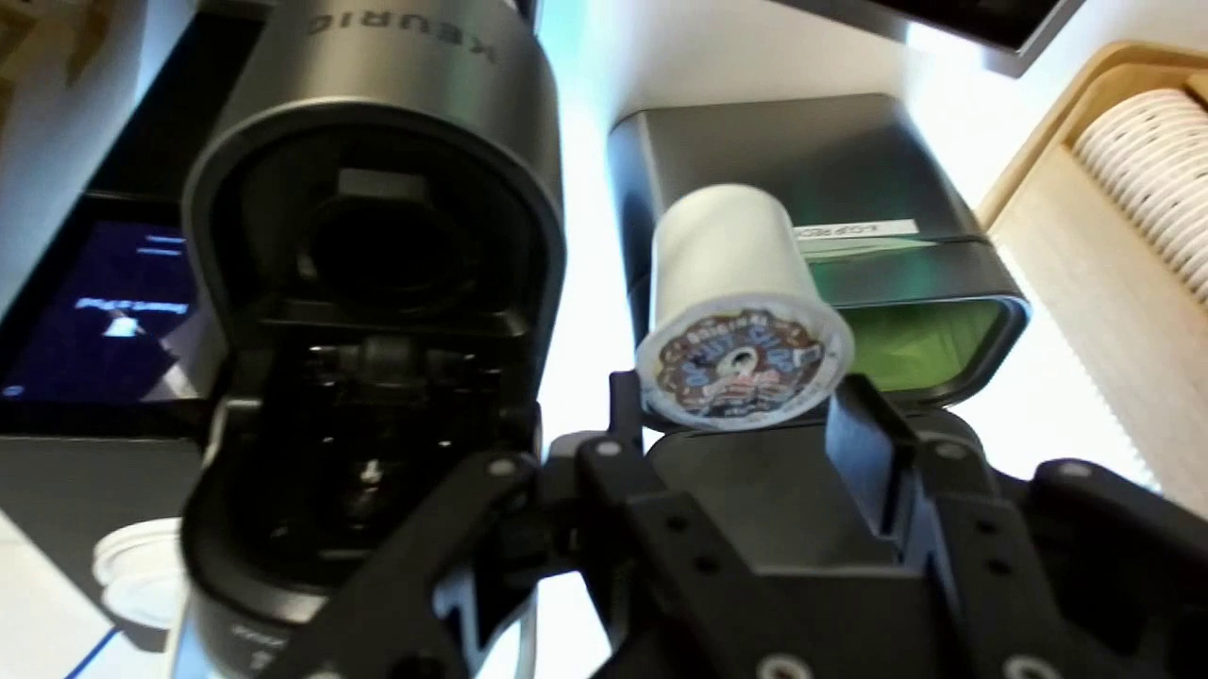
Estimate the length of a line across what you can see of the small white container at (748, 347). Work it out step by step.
Actual size ~ 4.3 cm
Edges: (637, 362), (808, 270)
Apparent size = sqrt((808 - 637)**2 + (362 - 270)**2) = 194 px
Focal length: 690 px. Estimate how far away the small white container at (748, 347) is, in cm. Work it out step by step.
Depth = focal length * actual size / apparent size = 690 * 4.3 / 194 = 15.3 cm
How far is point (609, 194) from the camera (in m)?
0.563
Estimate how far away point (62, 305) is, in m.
0.263
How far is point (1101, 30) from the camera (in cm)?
49.7
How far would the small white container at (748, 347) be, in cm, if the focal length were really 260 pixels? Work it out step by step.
Depth = focal length * actual size / apparent size = 260 * 4.3 / 194 = 5.8 cm
